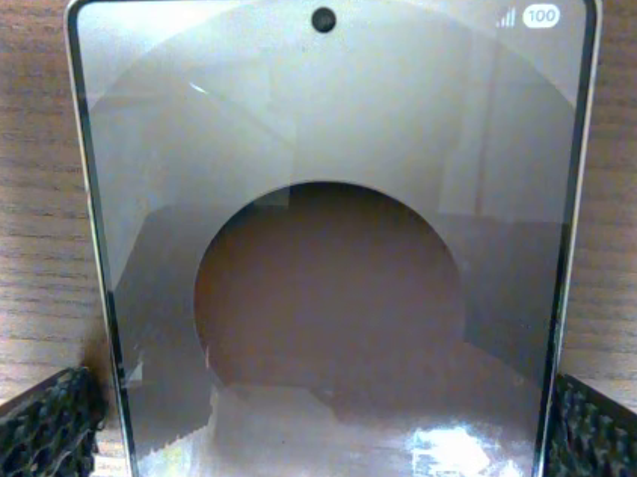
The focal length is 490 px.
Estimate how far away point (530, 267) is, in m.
0.08
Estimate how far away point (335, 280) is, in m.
0.08
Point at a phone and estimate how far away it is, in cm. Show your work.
Location: (334, 124)
Endpoints: (94, 240), (572, 237)
Span in pixels = √((572 - 94)² + (240 - 237)²) = 478 px
Real span ≈ 7.7 cm
Distance = focal length · real span / span in pixels = 490 · 7.7 / 478 = 7.9 cm
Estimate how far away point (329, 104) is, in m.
0.07
